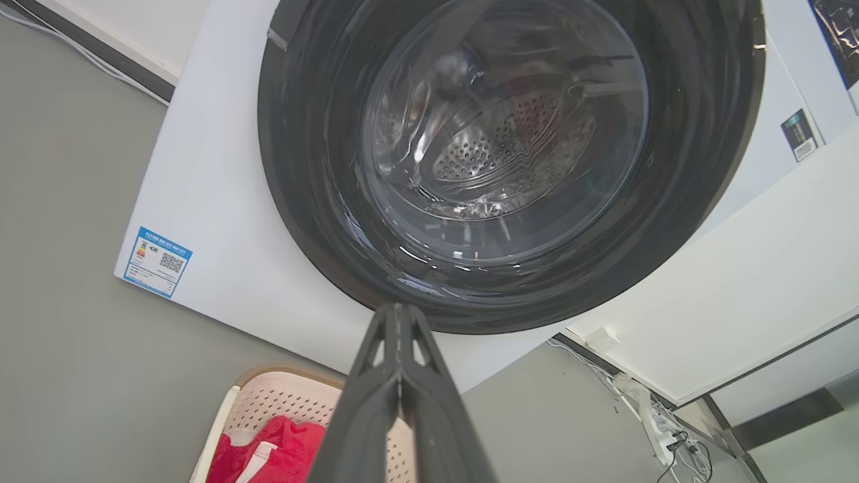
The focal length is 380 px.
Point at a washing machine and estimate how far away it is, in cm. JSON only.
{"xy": [457, 153], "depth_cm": 44.5}
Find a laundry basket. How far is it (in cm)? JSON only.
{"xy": [282, 390], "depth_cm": 46.8}
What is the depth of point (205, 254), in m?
0.488
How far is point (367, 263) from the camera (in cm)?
46.3
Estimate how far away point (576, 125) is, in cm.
40.9
